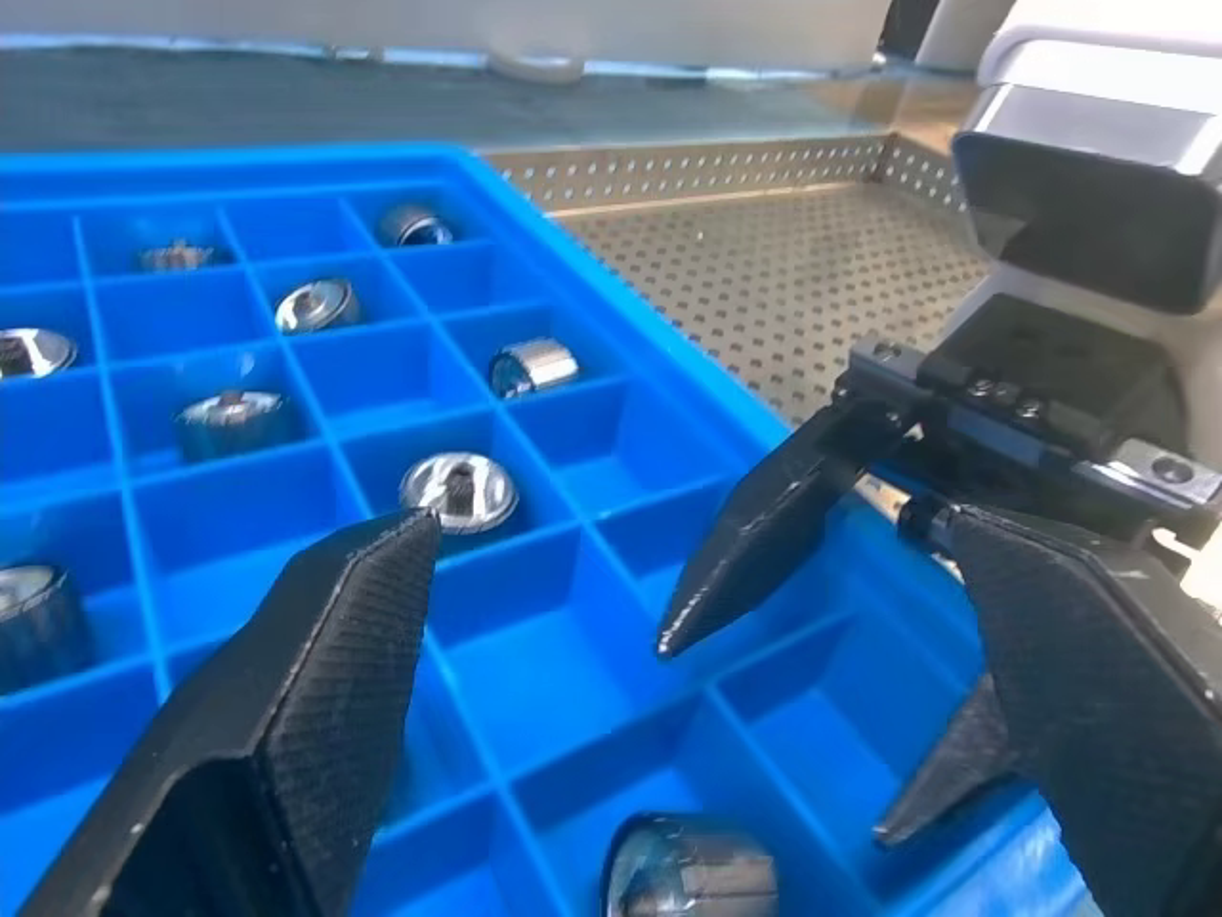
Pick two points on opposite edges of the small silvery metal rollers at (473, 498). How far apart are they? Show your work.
Actual size ≈ 3.1 cm
Endpoints: (416, 463), (506, 519)
Size in the image = sqrt((506 - 416)^2 + (519 - 463)^2) = 106 px
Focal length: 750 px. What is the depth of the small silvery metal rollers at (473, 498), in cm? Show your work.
Depth = focal length * actual size / size in the image = 750 * 3.1 / 106 = 21.9 cm
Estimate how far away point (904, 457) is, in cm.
16.7
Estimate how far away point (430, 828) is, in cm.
13.7
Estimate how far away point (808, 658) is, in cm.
19.1
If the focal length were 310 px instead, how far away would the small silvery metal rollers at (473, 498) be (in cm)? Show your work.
Depth = focal length * actual size / size in the image = 310 * 3.1 / 106 = 9.1 cm
